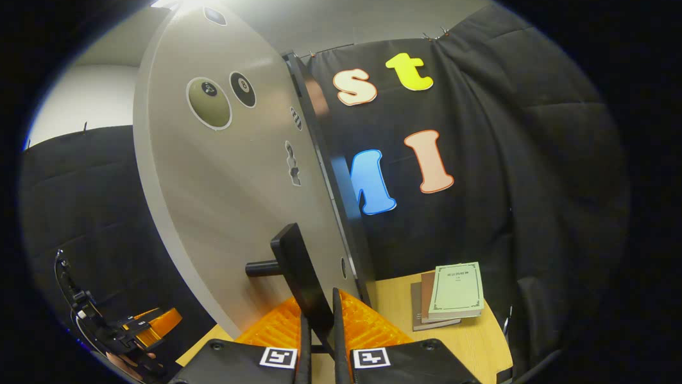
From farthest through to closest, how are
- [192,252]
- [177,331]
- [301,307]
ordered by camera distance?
[177,331], [301,307], [192,252]

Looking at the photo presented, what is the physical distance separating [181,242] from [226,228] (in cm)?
3.1

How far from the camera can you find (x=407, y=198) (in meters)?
0.86

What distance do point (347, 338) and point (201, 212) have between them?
91 millimetres

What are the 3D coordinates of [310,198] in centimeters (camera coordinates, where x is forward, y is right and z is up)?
(26.4, -3.9, -0.9)

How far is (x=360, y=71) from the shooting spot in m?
0.84

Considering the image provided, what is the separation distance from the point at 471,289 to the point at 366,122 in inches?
32.82

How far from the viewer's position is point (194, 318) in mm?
746

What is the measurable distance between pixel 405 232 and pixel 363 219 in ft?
0.67

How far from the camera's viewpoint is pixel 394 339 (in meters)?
0.07

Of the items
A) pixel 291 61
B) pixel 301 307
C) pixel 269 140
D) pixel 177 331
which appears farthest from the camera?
pixel 177 331

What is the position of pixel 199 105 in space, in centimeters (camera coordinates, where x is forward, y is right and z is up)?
(8.2, -7.4, 5.5)

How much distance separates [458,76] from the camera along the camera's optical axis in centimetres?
73.5

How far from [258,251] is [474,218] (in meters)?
0.96

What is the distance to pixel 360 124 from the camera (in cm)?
85.8

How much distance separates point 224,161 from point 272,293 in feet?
0.30

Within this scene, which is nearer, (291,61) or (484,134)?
(291,61)

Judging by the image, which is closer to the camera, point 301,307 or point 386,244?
point 301,307

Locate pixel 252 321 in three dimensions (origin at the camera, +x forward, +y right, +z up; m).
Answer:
(0.077, -0.044, -0.074)

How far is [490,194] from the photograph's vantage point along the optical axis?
73.1 centimetres

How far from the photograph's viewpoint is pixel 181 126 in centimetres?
6.8

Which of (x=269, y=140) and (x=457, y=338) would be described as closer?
(x=269, y=140)

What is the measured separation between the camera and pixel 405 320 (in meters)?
0.56
